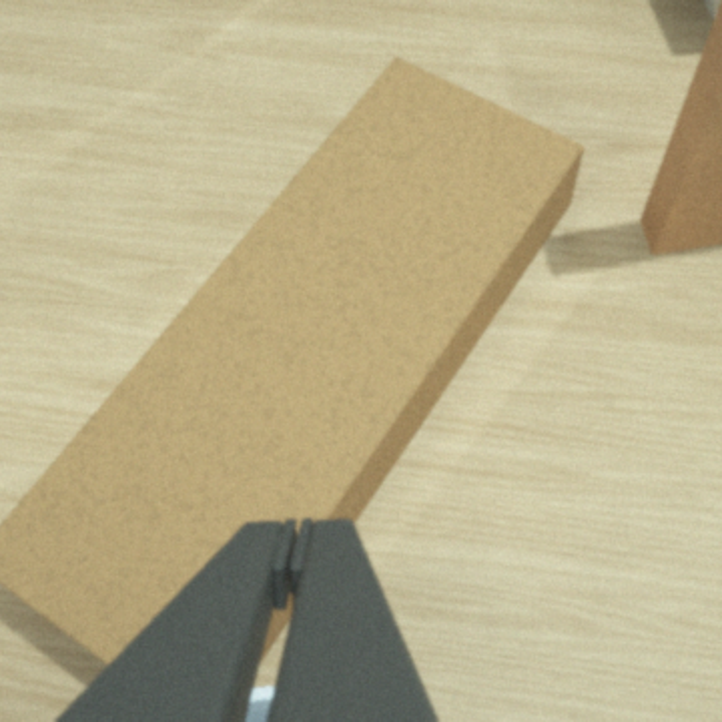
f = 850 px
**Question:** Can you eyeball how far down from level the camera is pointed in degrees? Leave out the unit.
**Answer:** 65

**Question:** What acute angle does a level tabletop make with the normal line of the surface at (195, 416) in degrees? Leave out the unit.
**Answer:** 90

